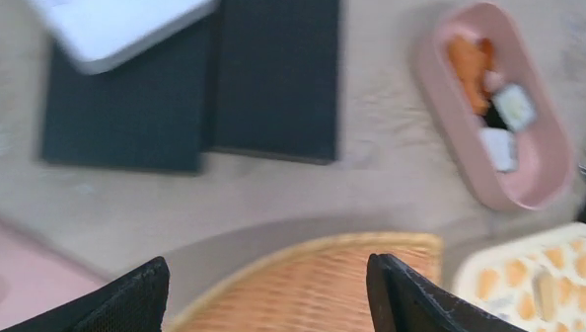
Quick one: depth of the spot at pixel (223, 146)? 11.6 in
Checking: how far is the spot at pixel (109, 235) from my camera right now? 11.1 in
Please tell me the depth of the spot at pixel (142, 290) as seen from the camera. 4.5 in
What's nearer the camera in this picture, the spot at pixel (52, 79) or the spot at pixel (483, 266)? the spot at pixel (52, 79)
From the camera, how far is the spot at pixel (570, 228)? 14.6 in
What's the distance to the spot at pixel (451, 231) from the camera position? 15.1 in
How far does the spot at pixel (451, 231) sit from the spot at pixel (483, 266)? 2.3 in
Now find how far the spot at pixel (570, 228) is from the spot at pixel (52, 79). 16.7 in
